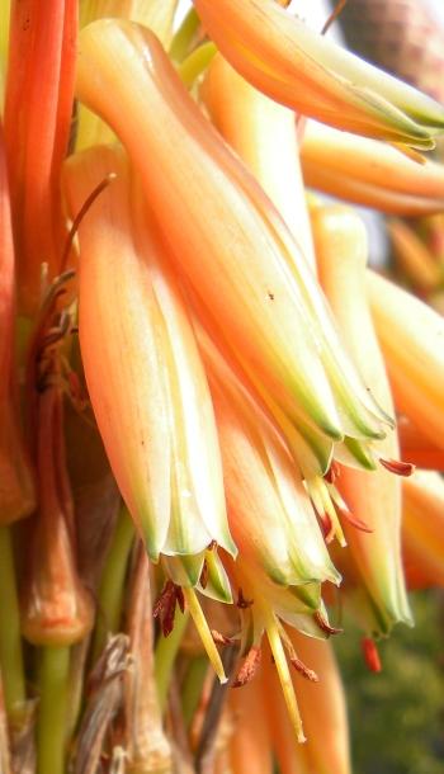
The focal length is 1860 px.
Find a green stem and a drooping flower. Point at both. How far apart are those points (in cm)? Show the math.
Green stem: at (113, 583), depth: about 14.3 cm
Drooping flower: at (145, 369), depth: about 12.3 cm
Offset in the image plane: about 1.7 cm
Depth offset = 14.3 - 12.3 = 2.0 cm
Straight-line distance = sqrt(offset in the image plane^2 + depth offset^2) = sqrt(1.7^2 + 2.0^2) = 2.6 cm
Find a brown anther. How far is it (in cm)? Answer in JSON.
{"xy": [169, 607], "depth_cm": 12.7}
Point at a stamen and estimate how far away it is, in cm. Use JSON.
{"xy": [284, 674], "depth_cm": 12.7}
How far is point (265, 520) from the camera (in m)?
0.123
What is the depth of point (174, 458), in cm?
12.1
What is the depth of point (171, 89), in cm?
13.0
